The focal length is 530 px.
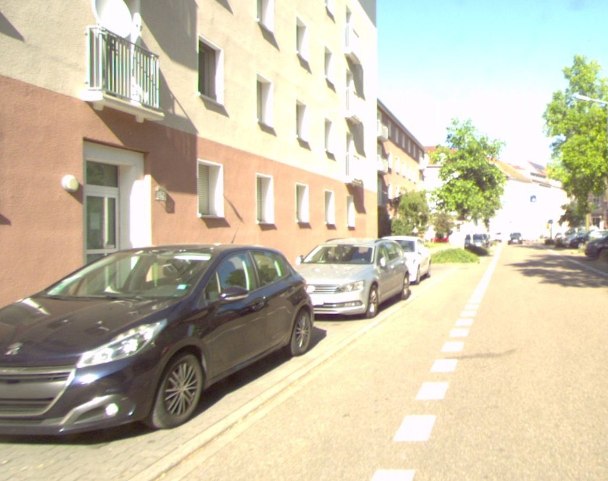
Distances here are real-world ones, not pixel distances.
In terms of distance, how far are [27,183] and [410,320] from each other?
6355 mm

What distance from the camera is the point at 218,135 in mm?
14150

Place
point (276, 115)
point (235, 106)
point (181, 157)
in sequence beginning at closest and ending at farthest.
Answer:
point (181, 157), point (235, 106), point (276, 115)

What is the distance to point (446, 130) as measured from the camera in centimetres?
2770

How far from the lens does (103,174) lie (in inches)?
460

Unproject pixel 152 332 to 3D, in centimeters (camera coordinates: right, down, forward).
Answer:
(-110, 74, 488)

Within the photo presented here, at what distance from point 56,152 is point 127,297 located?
4.19m

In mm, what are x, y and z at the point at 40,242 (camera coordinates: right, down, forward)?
(-3644, 13, 9628)

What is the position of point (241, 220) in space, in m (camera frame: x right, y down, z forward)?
(-1.40, -0.52, 15.16)

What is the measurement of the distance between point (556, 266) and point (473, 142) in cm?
798

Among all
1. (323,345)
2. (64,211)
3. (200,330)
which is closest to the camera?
(200,330)

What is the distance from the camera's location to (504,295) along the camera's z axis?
13230 millimetres

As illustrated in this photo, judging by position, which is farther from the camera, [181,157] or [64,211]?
[181,157]

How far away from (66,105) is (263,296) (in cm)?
550

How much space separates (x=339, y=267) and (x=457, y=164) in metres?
17.6

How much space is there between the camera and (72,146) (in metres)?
10.1

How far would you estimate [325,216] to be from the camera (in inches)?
833

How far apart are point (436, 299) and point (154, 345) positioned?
374 inches

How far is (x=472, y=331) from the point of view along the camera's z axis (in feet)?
29.1

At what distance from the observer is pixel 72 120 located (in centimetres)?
1013

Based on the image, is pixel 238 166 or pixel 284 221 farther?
pixel 284 221

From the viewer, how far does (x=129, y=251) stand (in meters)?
11.7

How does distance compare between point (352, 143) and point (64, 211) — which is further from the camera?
point (352, 143)
